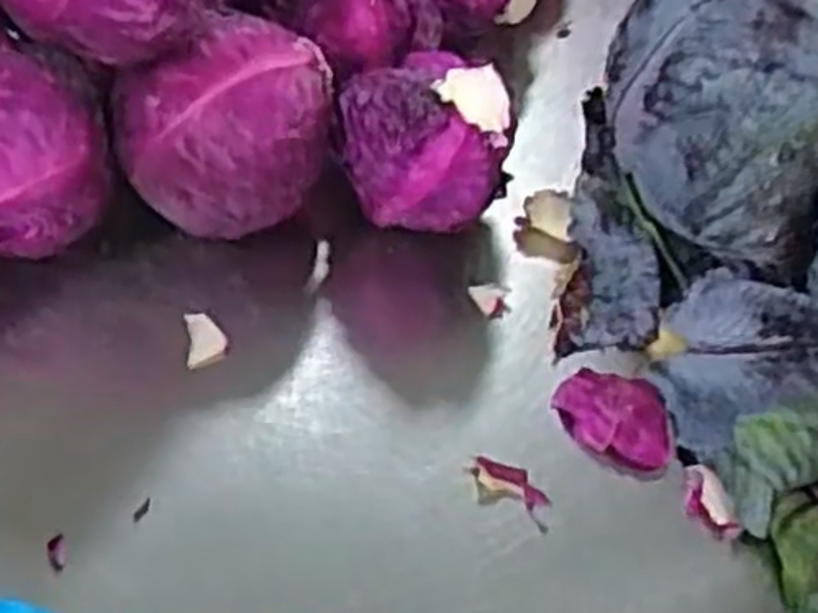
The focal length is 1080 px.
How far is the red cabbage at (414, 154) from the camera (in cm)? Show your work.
Opposite edges: (425, 52), (425, 234)
True span ~ 9.8 cm
Apparent span = 234 - 52 = 182 px
Depth = focal length * true span / apparent span = 1080 * 9.8 / 182 = 58.2 cm
